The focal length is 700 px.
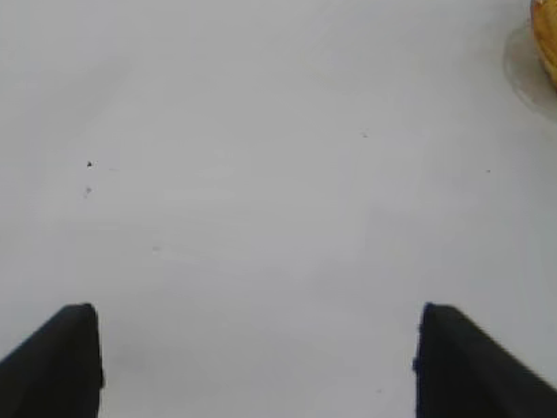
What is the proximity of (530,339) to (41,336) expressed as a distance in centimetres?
31.4

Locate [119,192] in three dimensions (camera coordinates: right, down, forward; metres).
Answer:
(-0.094, -0.010, 0.414)

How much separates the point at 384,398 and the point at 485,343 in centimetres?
25.4

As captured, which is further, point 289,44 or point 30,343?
point 289,44

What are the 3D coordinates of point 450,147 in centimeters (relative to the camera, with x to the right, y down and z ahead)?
(10.5, -3.8, 43.6)

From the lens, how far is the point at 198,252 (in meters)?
0.39

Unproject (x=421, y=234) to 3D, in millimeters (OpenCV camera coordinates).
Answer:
(81, 15, 401)

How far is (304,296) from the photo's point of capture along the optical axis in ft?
1.24

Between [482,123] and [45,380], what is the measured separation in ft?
1.30

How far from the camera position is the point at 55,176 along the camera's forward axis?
0.42 metres

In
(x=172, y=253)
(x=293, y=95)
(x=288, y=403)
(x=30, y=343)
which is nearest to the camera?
(x=30, y=343)

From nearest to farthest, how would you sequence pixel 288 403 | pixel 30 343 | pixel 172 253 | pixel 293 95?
1. pixel 30 343
2. pixel 288 403
3. pixel 172 253
4. pixel 293 95

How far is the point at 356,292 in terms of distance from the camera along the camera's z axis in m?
0.38

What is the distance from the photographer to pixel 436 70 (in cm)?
47.3

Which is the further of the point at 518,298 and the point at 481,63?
the point at 481,63

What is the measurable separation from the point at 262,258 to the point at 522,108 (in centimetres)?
19.9

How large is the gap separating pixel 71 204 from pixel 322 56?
0.20 m

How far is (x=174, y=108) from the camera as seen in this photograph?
0.45m

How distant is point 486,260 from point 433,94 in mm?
125

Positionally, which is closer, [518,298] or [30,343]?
[30,343]

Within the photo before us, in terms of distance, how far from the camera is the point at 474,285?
38.4 centimetres

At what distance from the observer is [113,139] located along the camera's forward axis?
1.427 feet

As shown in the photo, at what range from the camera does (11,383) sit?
0.298 ft
